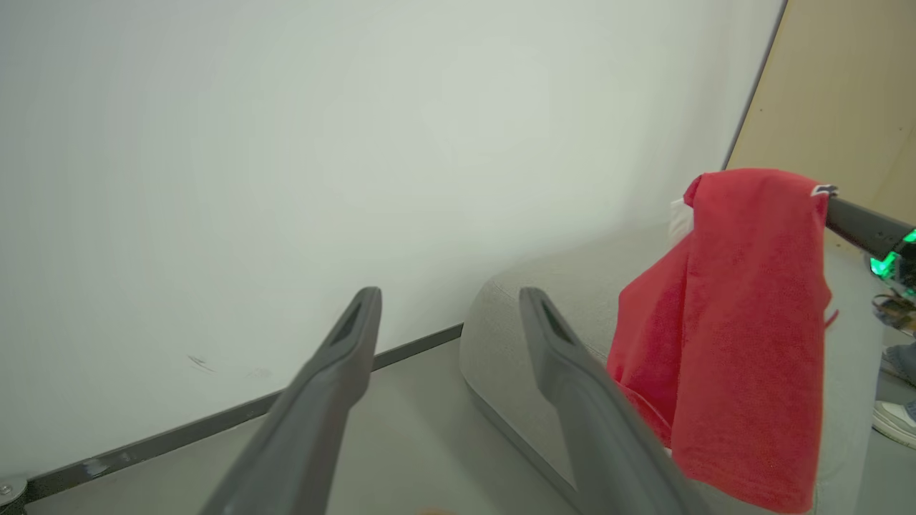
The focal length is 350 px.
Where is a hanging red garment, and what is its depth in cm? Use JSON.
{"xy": [744, 322], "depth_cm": 24.6}
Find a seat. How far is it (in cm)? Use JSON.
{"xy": [506, 343], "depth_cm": 62.1}
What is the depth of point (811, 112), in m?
1.150
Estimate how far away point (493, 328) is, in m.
0.648
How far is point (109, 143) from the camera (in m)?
0.458
